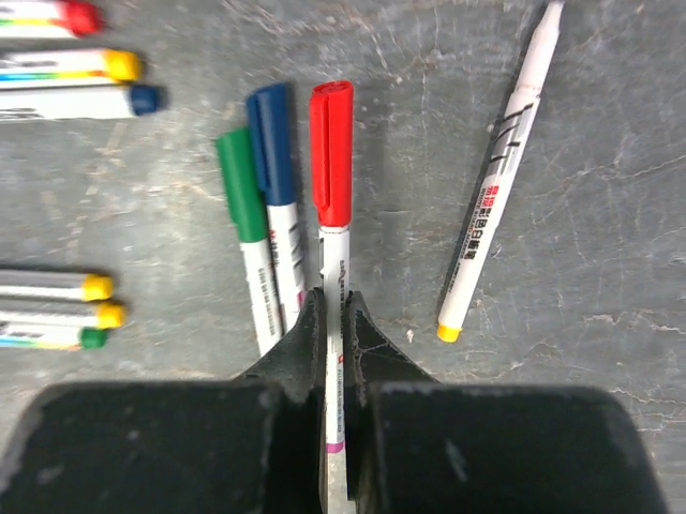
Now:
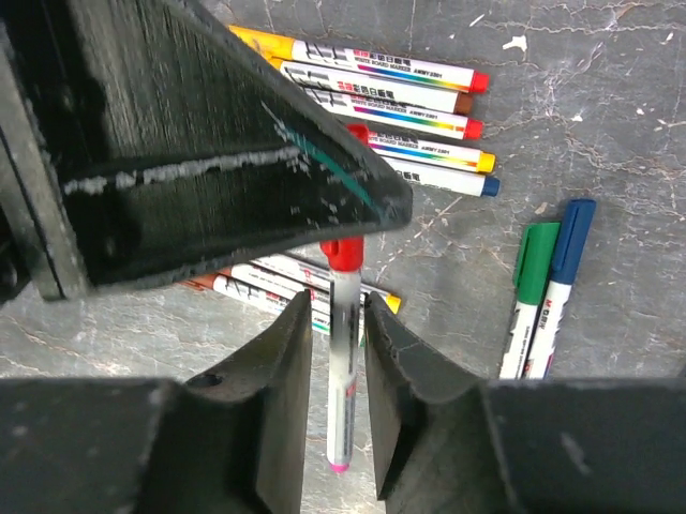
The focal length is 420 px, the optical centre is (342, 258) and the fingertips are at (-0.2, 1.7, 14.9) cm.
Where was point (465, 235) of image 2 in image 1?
[150, 173]
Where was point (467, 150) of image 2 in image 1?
[83, 52]
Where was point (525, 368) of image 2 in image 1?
[281, 316]
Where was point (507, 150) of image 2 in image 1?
[150, 37]
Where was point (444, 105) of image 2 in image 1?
out of view
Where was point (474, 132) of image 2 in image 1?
[83, 22]
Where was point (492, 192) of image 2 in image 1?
[147, 106]
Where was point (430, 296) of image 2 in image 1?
[144, 262]
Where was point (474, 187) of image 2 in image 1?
[122, 106]
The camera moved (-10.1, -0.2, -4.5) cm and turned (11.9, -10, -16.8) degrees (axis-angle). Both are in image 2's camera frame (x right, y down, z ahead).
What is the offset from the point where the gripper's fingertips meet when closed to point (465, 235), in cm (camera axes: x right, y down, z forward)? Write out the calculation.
Same point in image 1: (150, 173)
Lens distortion: small
Without the rotation = (150, 173) rotated by (-11.9, 10, 16.8) degrees = (254, 226)
Disparity in x = 254 - 465 = -211 px
Pixels from centre = 254 - 342 = -88 px
Depth = (focal length · move right - pixels from centre · move ahead) / disparity = (420 · (-10.1) - (-88) · (-4.5)) / (-211) = (-4242 - 396) / (-211) = -4638 / (-211) = 22.0 cm
Right of the camera = (x - centre x) · depth / focal length = (465 - 342) · 22.0 / 420 = 6.4 cm
Down from the camera = (y - centre y) · depth / focal length = (235 - 258) · 22.0 / 420 = -1.2 cm
From the fingertips = (right, down, depth) - fingertips = (6.4, -1.2, 22.0) - (-0.2, 1.7, 14.9) = (6.6, -2.9, 7.1) cm
Between the fingers? no
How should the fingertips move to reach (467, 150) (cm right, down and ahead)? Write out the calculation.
Same point in image 1: (83, 52)
Lens distortion: small
Without the rotation = (83, 52) rotated by (-11.9, 10, 16.8) degrees = (237, 116)
Disparity in x = 237 - 467 = -230 px
Pixels from centre = 237 - 342 = -105 px
Depth = (focal length · move right - pixels from centre · move ahead) / disparity = (420 · (-10.1) - (-105) · (-4.5)) / (-230) = (-4242 - 472.5) / (-230) = -4714.5 / (-230) = 20.5 cm
Right of the camera = (x - centre x) · depth / focal length = (467 - 342) · 20.5 / 420 = 6.1 cm
Down from the camera = (y - centre y) · depth / focal length = (150 - 258) · 20.5 / 420 = -5.3 cm
From the fingertips = (right, down, depth) - fingertips = (6.1, -5.3, 20.5) - (-0.2, 1.7, 14.9) = (6.3, -7.0, 5.6) cm
Between the fingers? no
